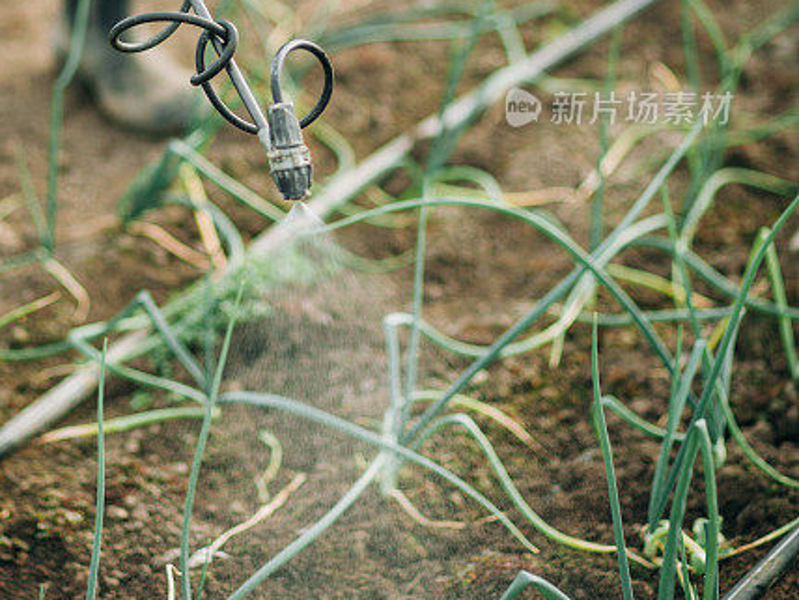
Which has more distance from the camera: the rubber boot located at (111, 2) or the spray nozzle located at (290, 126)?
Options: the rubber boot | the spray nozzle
the rubber boot
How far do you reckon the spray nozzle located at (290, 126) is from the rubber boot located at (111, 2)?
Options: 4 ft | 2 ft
2 ft
